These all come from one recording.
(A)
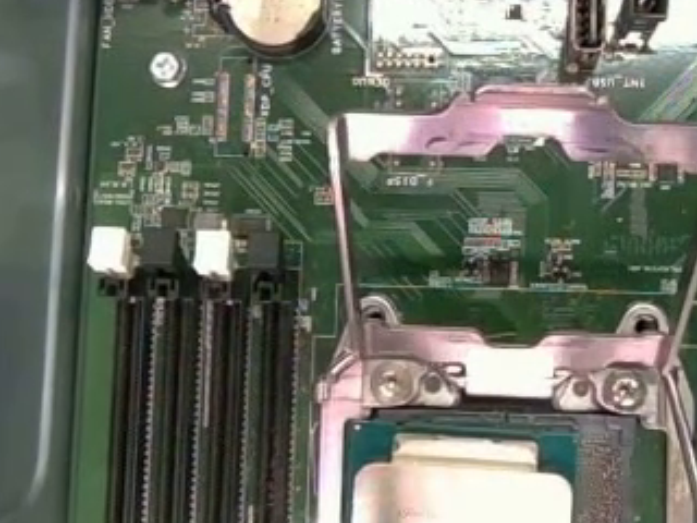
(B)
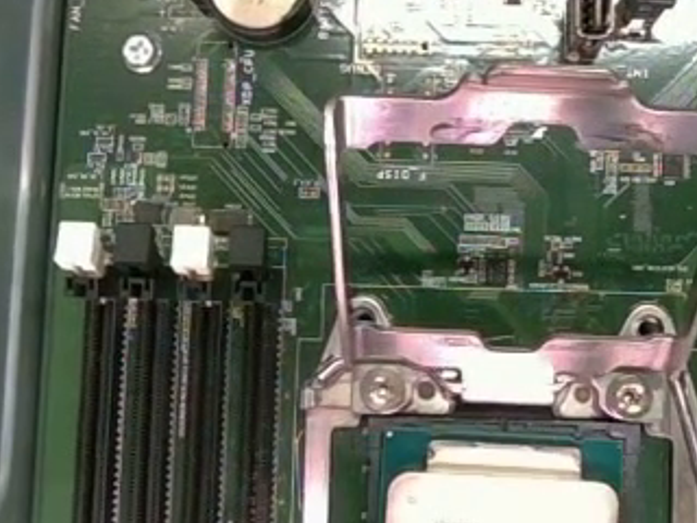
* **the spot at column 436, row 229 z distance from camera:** 170 mm
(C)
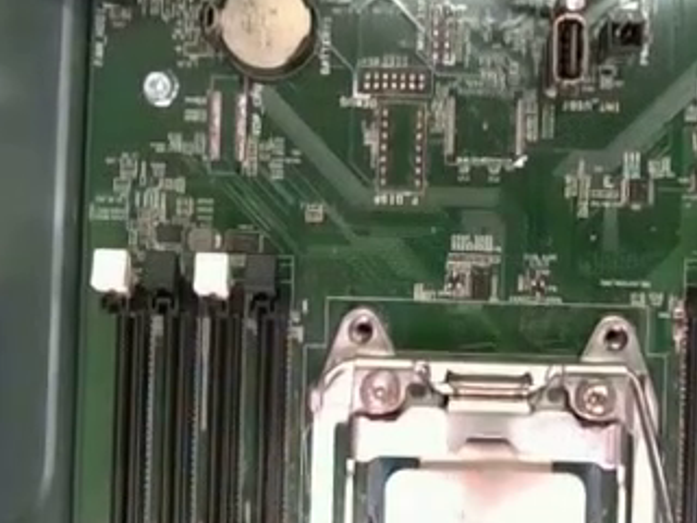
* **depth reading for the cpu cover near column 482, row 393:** 184 mm
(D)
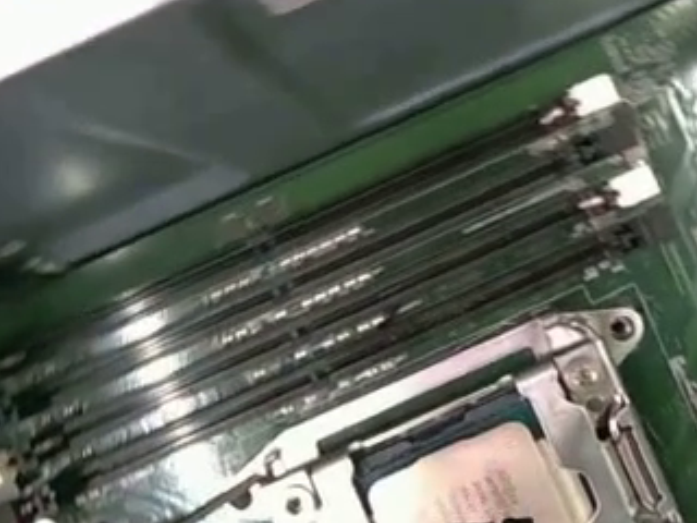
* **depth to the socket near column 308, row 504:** 194 mm
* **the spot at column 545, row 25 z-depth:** 169 mm
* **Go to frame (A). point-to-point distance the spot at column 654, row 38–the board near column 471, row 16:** 39 mm
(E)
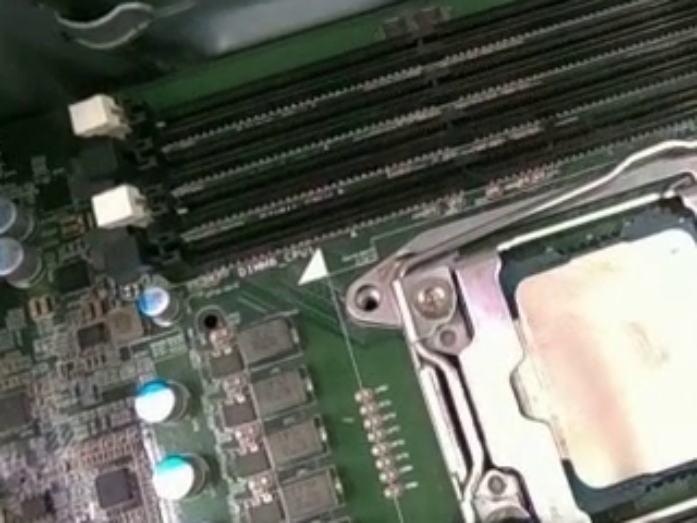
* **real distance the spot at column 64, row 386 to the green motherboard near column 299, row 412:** 49 mm
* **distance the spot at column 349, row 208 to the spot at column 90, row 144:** 53 mm
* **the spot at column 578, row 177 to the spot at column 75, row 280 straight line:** 107 mm
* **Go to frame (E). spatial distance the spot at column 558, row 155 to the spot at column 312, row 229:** 54 mm
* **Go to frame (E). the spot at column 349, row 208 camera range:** 182 mm
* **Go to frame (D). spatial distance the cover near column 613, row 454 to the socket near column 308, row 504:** 68 mm
